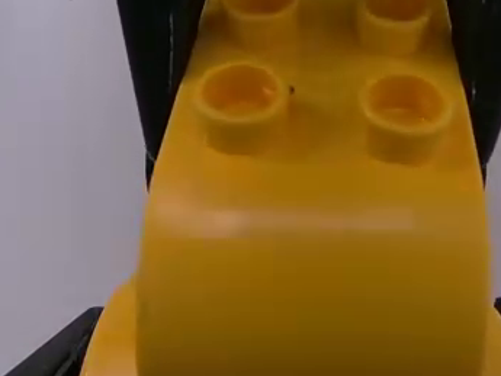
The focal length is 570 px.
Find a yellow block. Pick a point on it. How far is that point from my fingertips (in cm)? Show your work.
Where the fingertips would meet: at (302, 337), depth ≈ 9.5 cm
Yellow block: at (314, 278), depth ≈ 5.7 cm
Forward = object depth − fingertip depth = 5.7 − 9.5 = -3.8 cm
Right of the fingertips ≈ 0.1 cm
Down from the fingertips ≈ -2.0 cm
Straight-line distance = √(forward² + right² + down²) = √((-3.8)² + 0.1² + (-2.0)²) = 4.3 cm
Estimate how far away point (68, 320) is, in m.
0.11
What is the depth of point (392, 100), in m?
0.07
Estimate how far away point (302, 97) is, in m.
0.07
